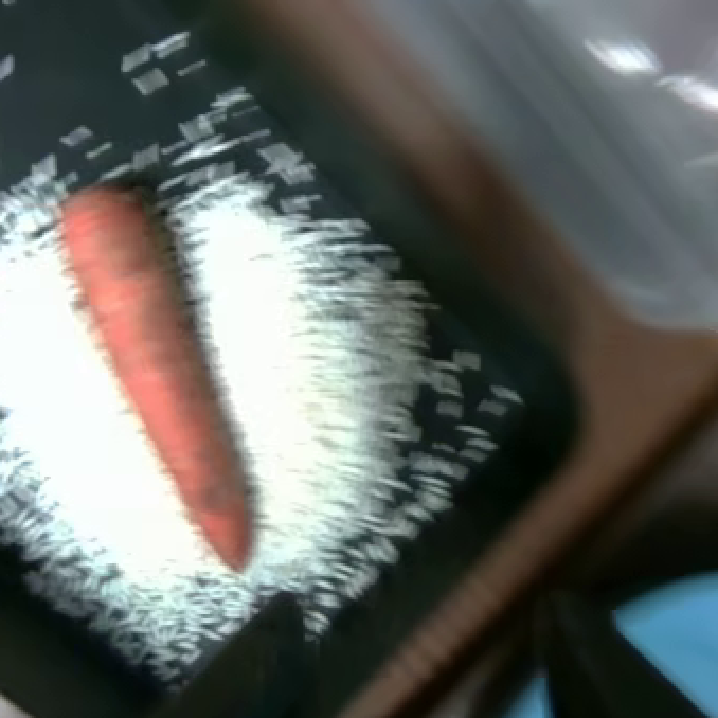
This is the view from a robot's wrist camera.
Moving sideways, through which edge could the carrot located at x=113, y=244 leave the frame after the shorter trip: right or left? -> left
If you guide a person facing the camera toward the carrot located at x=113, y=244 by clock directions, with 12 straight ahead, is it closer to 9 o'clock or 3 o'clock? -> 3 o'clock
